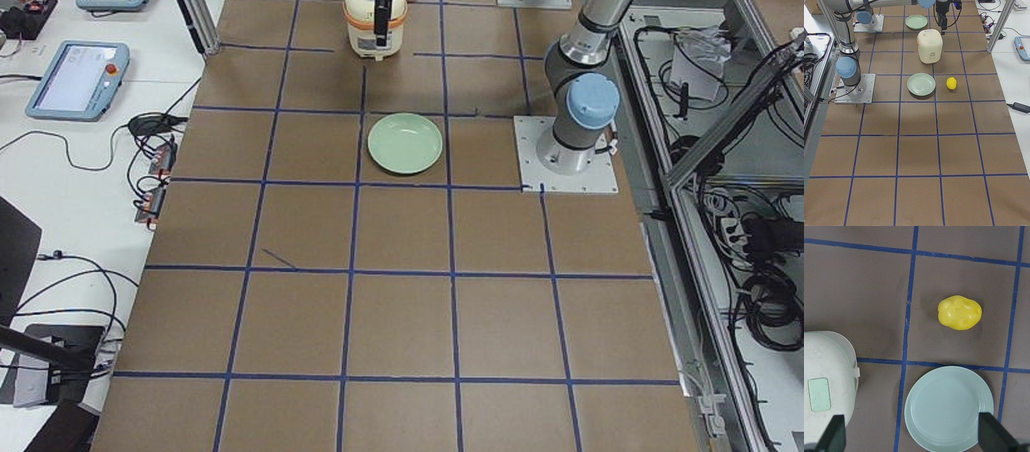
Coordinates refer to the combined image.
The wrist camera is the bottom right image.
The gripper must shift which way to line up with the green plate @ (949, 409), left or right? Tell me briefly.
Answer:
In the photo, the green plate @ (949, 409) is found to the right of the gripper.
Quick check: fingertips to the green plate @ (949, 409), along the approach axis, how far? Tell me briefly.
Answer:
The along-axis distance from the fingertips to the green plate @ (949, 409) works out to 32.2 cm.
